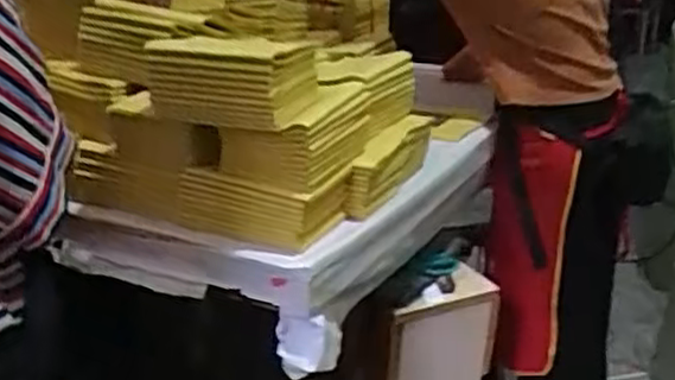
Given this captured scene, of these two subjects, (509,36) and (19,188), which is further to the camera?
(509,36)

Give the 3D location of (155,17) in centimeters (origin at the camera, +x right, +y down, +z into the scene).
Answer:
(-21.5, -20.4, 99.1)

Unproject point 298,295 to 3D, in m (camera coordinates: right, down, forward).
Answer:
(-0.043, 0.116, 0.929)

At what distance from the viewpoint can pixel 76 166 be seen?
1065 mm

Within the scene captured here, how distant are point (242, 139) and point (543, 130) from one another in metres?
0.618

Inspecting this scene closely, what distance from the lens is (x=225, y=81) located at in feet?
3.093

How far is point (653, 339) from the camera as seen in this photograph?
1.977m

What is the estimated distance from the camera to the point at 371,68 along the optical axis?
1024 millimetres

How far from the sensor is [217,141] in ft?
3.173

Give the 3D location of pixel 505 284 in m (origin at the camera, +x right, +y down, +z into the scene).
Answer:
(0.301, 0.169, 1.487)

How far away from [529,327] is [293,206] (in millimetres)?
722

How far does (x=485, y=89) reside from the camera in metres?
1.520

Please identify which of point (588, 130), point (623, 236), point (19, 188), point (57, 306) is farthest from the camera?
point (623, 236)

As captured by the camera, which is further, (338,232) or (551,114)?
(551,114)

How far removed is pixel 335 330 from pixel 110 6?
480 mm

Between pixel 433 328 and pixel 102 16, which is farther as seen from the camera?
pixel 433 328

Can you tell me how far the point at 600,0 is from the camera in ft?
4.748

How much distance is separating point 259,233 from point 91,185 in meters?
0.259

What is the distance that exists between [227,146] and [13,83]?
23.4cm

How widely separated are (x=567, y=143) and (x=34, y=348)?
873 millimetres

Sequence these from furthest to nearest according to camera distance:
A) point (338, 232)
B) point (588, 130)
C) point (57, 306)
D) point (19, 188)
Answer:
point (588, 130) > point (57, 306) > point (338, 232) > point (19, 188)

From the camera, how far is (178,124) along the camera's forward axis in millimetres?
989

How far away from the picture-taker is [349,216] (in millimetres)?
1004
